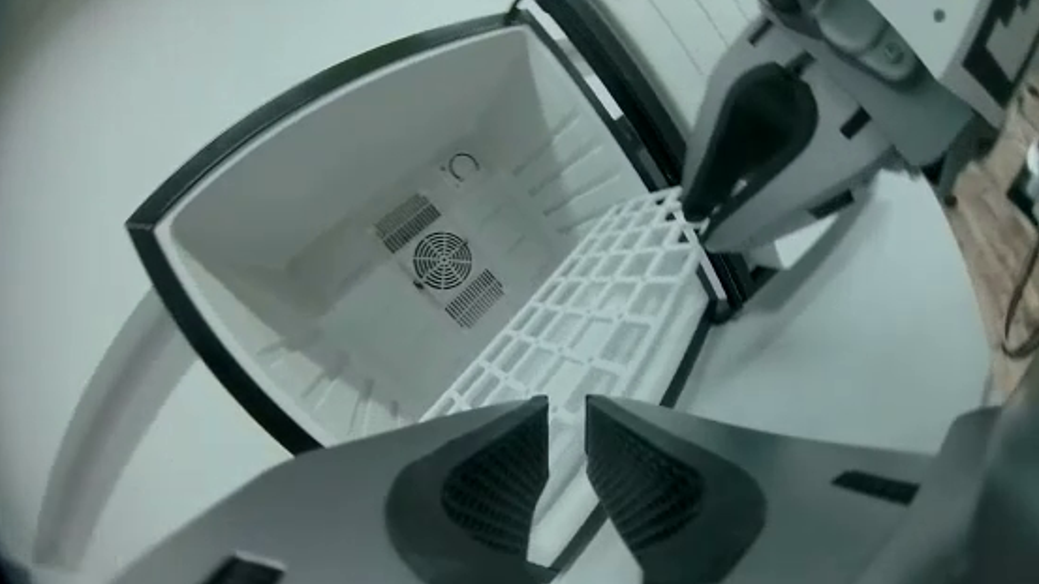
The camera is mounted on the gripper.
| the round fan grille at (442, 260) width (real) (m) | 0.08 |
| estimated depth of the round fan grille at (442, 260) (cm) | 38 |
